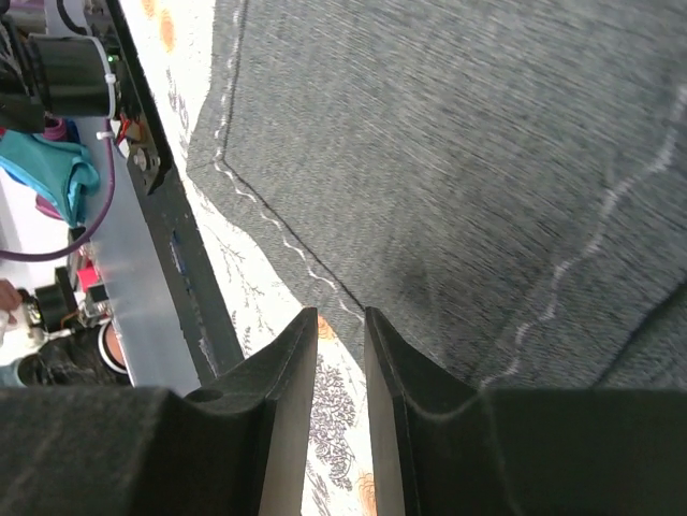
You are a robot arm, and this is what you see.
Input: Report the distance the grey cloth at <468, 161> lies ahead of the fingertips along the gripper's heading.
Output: Around 0.021 m.
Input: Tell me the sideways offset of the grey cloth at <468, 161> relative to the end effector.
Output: Right by 0.038 m.
